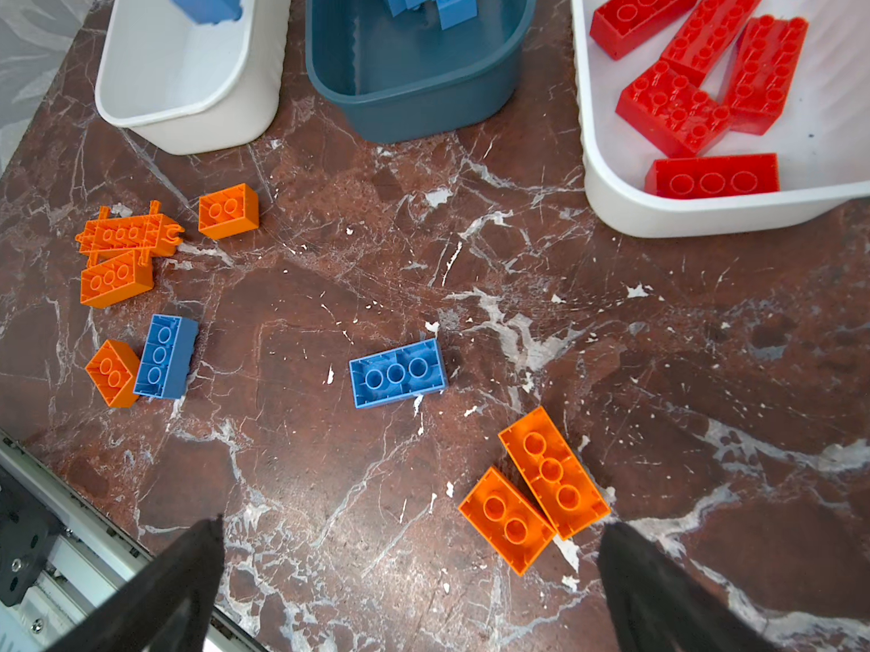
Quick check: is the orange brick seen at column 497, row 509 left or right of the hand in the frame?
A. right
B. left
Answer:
A
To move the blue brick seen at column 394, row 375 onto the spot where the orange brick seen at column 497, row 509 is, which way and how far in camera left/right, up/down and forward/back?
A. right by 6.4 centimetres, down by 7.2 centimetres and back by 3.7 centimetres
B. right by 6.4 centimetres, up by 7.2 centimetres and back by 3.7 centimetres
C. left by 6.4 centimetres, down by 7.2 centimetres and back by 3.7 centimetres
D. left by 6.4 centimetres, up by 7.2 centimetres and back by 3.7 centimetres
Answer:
A
